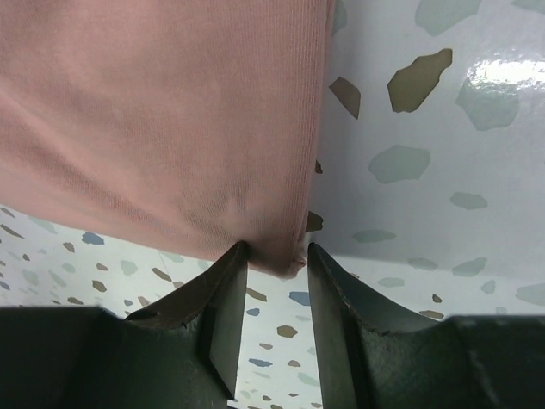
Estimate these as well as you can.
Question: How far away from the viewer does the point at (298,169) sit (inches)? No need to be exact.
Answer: roughly 5 in

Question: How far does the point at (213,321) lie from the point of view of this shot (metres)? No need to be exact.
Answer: roughly 0.07 m

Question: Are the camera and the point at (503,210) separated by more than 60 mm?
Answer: yes

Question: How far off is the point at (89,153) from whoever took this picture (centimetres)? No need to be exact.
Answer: roughly 15 cm

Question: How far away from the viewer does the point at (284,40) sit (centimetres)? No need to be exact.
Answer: roughly 9 cm

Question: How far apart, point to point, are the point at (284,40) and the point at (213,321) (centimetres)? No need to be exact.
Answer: roughly 7 cm

